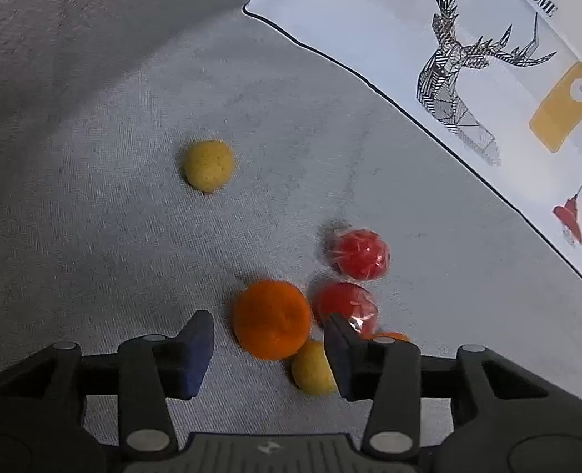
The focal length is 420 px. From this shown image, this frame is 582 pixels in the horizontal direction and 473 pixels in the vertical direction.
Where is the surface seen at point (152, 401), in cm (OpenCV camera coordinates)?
(-2.6, 3.2, 7.2)

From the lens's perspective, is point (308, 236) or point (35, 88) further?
point (308, 236)

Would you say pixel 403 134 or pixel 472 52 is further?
pixel 472 52

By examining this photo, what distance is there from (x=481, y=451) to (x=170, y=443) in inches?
2.02

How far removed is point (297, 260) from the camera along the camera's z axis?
235mm

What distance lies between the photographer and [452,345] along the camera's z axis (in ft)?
0.900

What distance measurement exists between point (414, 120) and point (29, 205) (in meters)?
0.307

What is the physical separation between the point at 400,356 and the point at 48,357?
0.084 metres

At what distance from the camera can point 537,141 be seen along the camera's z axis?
0.422 m

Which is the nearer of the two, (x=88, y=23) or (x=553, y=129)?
(x=88, y=23)

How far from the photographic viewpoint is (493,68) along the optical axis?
0.389 m

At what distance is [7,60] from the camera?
0.086m

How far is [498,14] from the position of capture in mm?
354

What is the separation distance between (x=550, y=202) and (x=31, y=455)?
0.532 m

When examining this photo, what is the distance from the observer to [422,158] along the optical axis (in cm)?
33.1

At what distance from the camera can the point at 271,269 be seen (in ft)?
0.737

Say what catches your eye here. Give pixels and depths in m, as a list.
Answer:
- orange (272, 319): 0.188 m
- lone yellow fruit (209, 166): 0.209 m
- small yellow fruit (312, 369): 0.196 m

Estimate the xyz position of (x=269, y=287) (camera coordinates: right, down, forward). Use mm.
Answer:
(-10, 24, 194)
